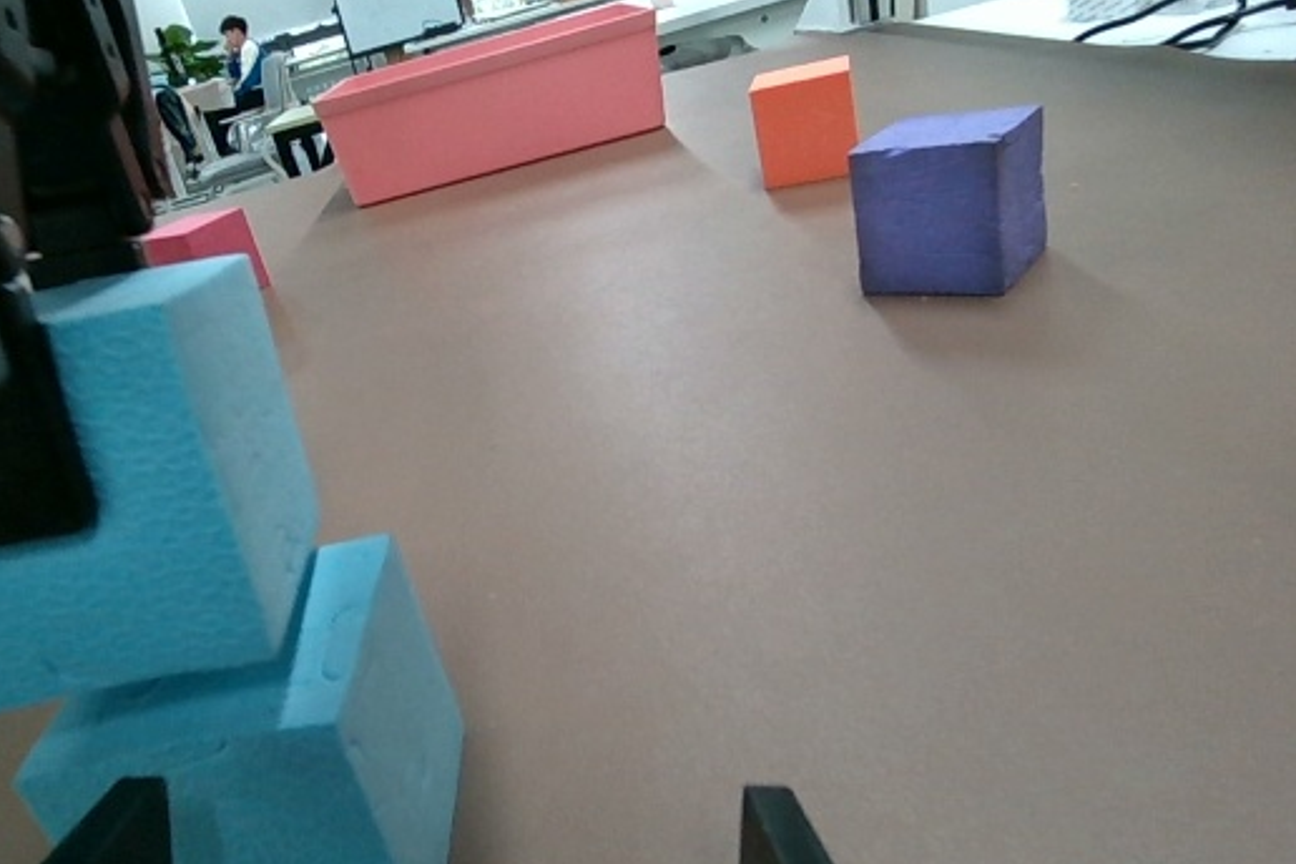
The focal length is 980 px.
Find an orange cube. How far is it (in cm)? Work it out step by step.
Position in the image: (804, 109)
Edges: (797, 66), (816, 180)
Size in the image = √((816 - 797)² + (180 - 66)²) = 116 px
Actual size ≈ 7.0 cm
Distance = focal length · actual size / size in the image = 980 · 7.0 / 116 = 59.1 cm
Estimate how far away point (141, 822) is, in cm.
13.9
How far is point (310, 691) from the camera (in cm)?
16.8
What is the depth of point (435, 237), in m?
0.737
